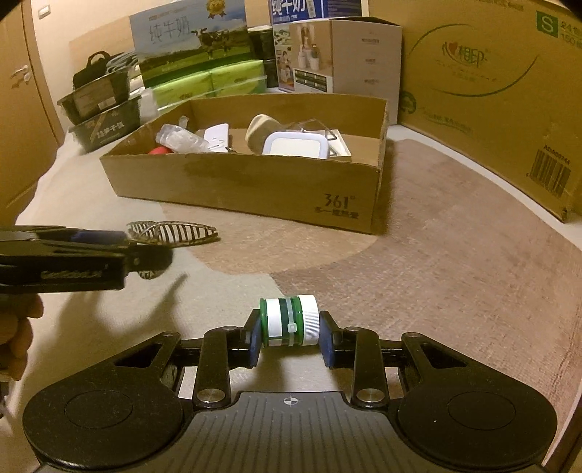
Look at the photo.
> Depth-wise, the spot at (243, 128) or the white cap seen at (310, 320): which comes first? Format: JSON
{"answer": "white cap seen at (310, 320)"}
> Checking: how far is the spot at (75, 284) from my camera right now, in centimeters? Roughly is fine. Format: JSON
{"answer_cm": 11}
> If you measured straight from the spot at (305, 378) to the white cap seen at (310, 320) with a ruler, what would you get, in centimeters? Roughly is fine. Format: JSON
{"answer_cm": 5}
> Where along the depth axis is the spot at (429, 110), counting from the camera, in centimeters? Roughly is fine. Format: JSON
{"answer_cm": 34}
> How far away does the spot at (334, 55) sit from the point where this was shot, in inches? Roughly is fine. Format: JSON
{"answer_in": 11}
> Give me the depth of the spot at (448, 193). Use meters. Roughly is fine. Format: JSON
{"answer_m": 0.26}
